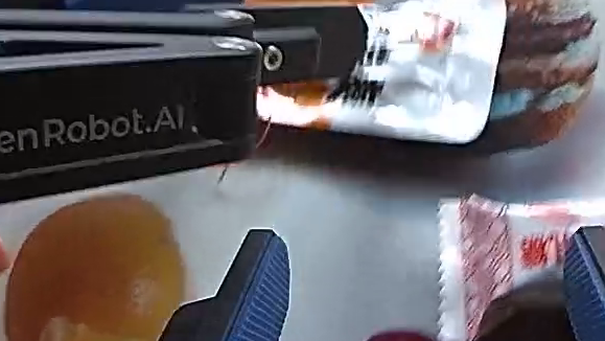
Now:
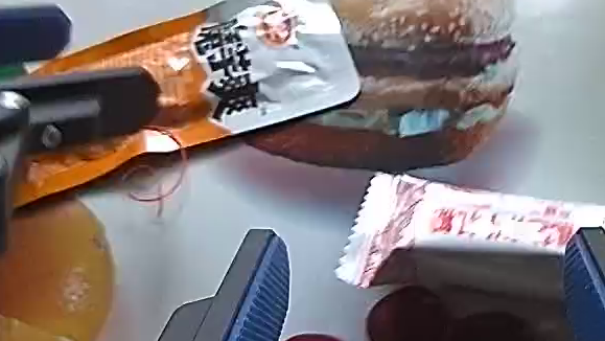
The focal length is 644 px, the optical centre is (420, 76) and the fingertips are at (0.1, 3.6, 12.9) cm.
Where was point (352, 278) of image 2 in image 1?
[444, 270]
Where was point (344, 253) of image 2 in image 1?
[436, 244]
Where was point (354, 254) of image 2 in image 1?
[446, 245]
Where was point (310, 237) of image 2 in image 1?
[401, 228]
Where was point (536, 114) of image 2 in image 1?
out of view
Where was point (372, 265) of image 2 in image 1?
[465, 256]
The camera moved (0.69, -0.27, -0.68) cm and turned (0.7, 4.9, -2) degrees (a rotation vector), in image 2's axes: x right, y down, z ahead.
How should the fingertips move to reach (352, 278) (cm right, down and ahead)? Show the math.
Same point in image 1: (444, 270)
Lens distortion: too large to triangulate
Estimated depth: about 13.8 cm
Right of the camera: about -1.5 cm
Down from the camera: about 4.5 cm
From the fingertips = (right, down, depth) - fingertips = (-1.5, 4.5, 13.8) - (0.1, 3.6, 12.9) = (-1.6, 0.9, 0.9) cm
Between the fingers? maybe
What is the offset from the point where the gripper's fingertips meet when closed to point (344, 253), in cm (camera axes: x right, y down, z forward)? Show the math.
Same point in image 1: (436, 244)
Lens distortion: small
Corrected for the turn = (436, 244) rotated by (-0.7, -4.9, 2) degrees = (375, 252)
Shift in x = 375 - 344 = 31 px
Pixels from centre = 375 - 420 = -45 px
Depth = (focal length * move right - pixels from centre * move ahead) / shift = (644 * 0.69 - (-45) * (-0.68)) / 31 = (444.36 - 30.6) / 31 = 413.76 / 31 = 13.3 cm
Right of the camera = (x - centre x) * depth / focal length = (344 - 420) * 13.3 / 644 = -1.6 cm
Down from the camera = (y - centre y) * depth / focal length = (253 - 76) * 13.3 / 644 = 3.7 cm
From the fingertips = (right, down, depth) - fingertips = (-1.6, 3.7, 13.3) - (0.1, 3.6, 12.9) = (-1.7, 0.1, 0.4) cm
Between the fingers? yes
